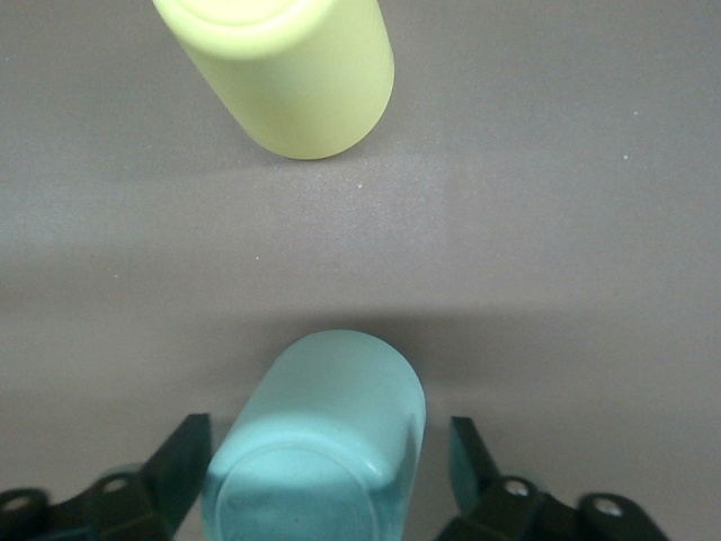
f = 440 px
Q1. The yellow cup at (x=299, y=68) — how much sideways and how much up or down to line up? (in cm)
A1. 0.8cm left and 12.2cm up should do it.

